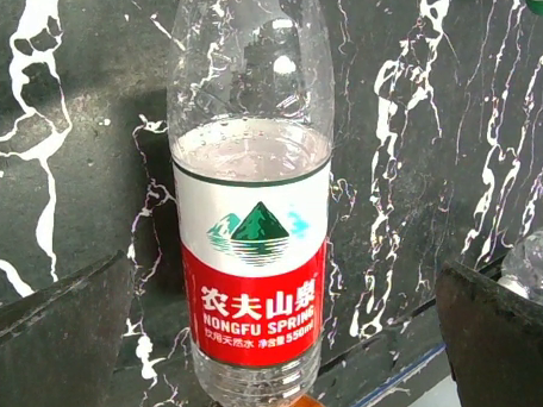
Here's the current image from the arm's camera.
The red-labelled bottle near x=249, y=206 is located 0.039 meters from the end effector's fingertips.
